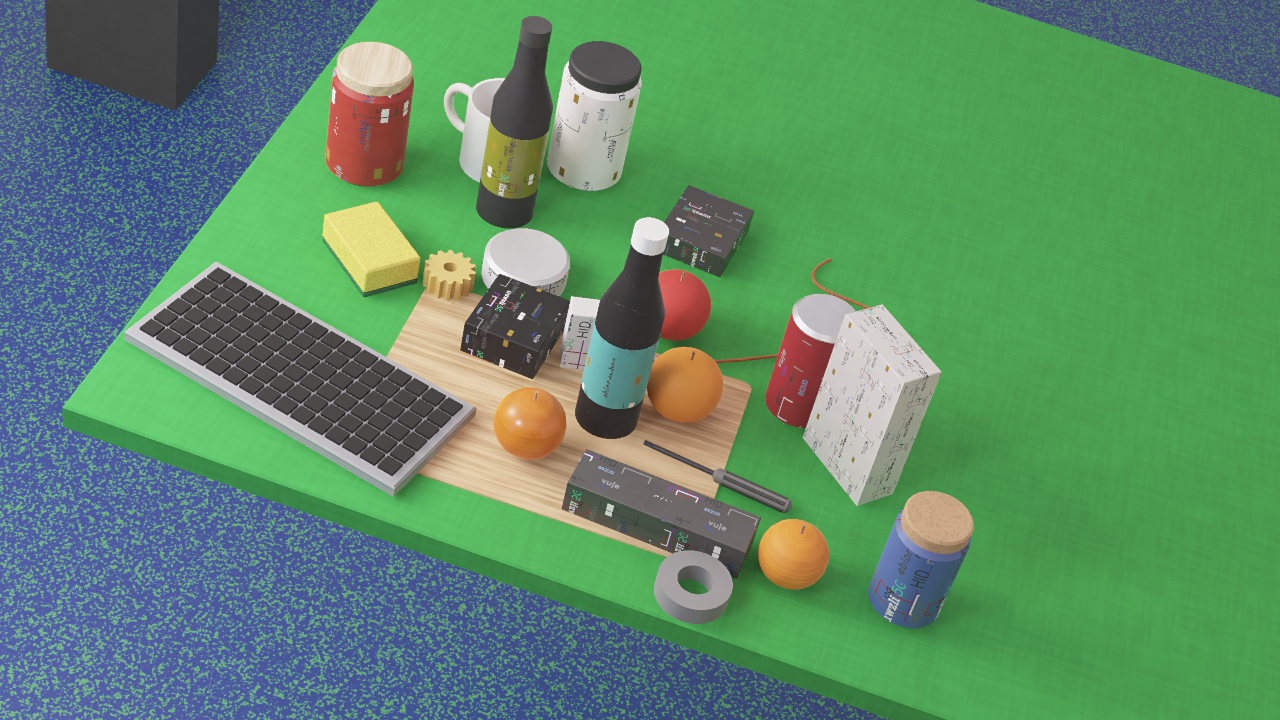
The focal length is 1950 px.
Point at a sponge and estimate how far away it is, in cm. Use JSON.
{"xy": [370, 249], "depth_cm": 189.0}
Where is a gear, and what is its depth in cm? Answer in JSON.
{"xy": [449, 275], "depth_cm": 189.9}
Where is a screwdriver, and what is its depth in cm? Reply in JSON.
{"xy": [734, 482], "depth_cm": 178.1}
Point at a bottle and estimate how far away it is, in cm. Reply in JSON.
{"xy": [625, 339], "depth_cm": 172.4}
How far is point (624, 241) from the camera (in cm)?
202.3
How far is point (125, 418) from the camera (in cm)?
172.2
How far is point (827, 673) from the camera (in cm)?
165.9
